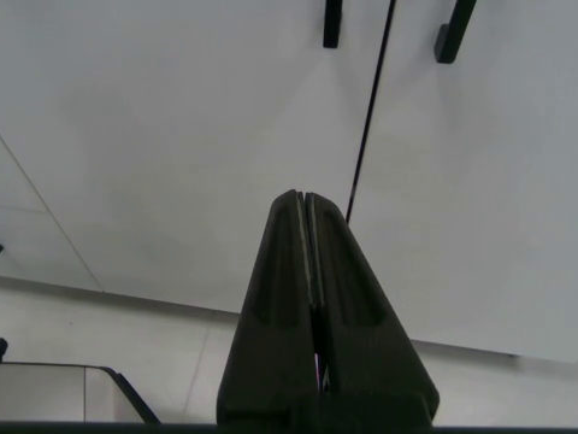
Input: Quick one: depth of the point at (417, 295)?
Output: Approx. 53.0 centimetres
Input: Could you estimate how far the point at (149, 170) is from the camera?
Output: Approx. 40.7 centimetres
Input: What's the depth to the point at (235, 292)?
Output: Approx. 60.1 centimetres
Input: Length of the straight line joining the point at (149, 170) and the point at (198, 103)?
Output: Approx. 11.2 centimetres
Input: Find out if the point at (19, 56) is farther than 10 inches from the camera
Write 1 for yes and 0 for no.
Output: 1
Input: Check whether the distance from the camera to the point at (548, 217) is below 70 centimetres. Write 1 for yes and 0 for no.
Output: 1
